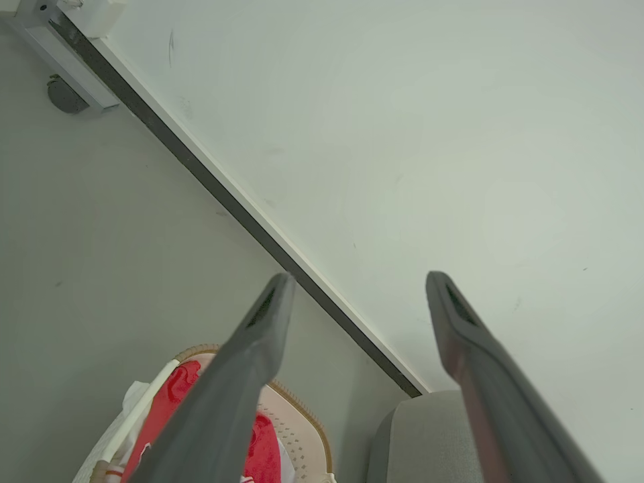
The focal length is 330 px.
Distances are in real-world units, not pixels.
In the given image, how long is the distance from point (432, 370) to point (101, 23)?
110.5cm

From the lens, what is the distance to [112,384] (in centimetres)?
46.0

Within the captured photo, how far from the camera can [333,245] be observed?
787 millimetres

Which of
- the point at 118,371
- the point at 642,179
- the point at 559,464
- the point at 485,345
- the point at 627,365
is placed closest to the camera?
the point at 559,464

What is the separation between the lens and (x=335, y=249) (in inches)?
31.26

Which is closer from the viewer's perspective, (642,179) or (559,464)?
(559,464)

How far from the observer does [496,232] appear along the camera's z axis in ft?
2.212

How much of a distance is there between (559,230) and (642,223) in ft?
0.515

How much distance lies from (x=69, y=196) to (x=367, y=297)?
0.634 meters

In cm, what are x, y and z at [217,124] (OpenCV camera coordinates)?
(-21.5, -24.2, 71.0)

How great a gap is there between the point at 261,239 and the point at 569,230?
689 mm

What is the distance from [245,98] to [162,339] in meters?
0.468

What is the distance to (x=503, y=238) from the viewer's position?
0.678m

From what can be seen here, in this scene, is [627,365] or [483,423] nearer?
[483,423]

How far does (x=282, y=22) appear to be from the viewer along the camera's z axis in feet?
1.929

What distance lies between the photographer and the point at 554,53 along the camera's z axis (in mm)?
508

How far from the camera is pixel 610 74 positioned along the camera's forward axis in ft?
1.637

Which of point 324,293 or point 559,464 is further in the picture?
point 324,293

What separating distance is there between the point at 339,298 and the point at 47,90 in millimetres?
717

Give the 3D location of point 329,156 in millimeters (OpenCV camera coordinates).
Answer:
(16, -174, 686)

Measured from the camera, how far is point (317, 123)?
0.659m

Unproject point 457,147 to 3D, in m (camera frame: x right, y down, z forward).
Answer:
(0.261, -0.180, 0.614)

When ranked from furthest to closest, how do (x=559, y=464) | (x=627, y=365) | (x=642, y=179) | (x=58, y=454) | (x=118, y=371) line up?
(x=627, y=365)
(x=642, y=179)
(x=118, y=371)
(x=58, y=454)
(x=559, y=464)
